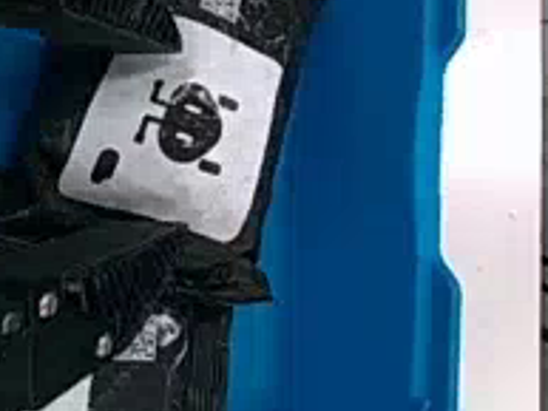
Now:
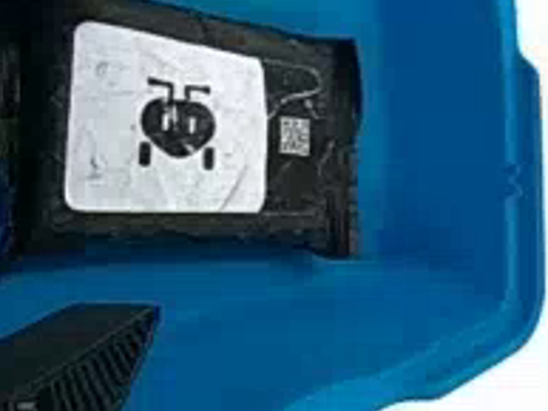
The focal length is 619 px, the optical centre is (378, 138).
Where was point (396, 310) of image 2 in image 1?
out of view
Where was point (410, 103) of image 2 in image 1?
[312, 299]
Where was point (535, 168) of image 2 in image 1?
[449, 405]
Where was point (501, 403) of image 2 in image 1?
out of view
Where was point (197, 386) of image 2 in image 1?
out of view
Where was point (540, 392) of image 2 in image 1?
out of view
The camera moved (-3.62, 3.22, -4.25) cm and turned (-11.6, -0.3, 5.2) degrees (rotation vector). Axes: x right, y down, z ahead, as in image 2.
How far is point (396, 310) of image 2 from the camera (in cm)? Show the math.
In image 1: out of view, so can't triangulate
Depth by eye ≈ 25.9 cm
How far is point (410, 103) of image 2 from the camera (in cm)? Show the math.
In image 1: (312, 299)
Lens distortion: small
With the camera's turn undone = (312, 299) rotated by (11.6, 0.3, -5.2) degrees = (326, 175)
Disparity in x = 326 − 410 = -84 px
Pixels from centre = 326 − 378 = -52 px
Depth = (focal length × move right − pixels from centre × move ahead) ÷ disparity = (619 × (-3.62) − (-52) × (-4.25)) ÷ (-84) = (-2240.78 − 221) ÷ (-84) = -2461.78 ÷ (-84) = 29.3 cm
